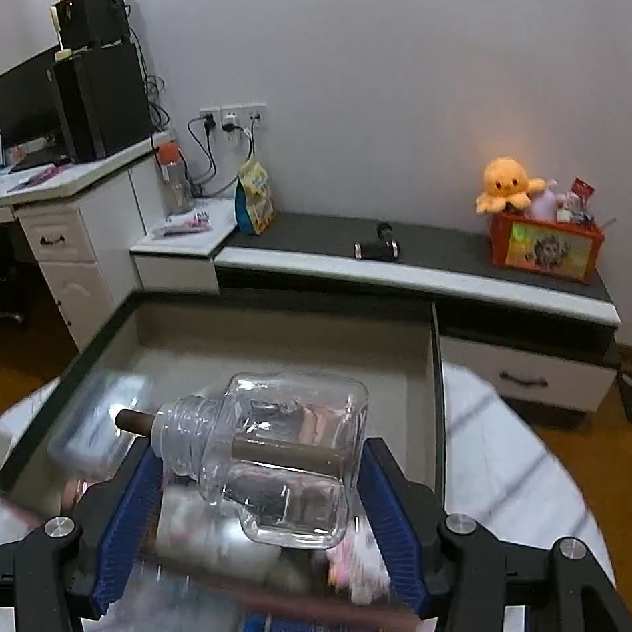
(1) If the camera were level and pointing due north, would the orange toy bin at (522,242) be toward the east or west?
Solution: East.
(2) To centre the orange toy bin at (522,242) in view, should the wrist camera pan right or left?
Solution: Right.
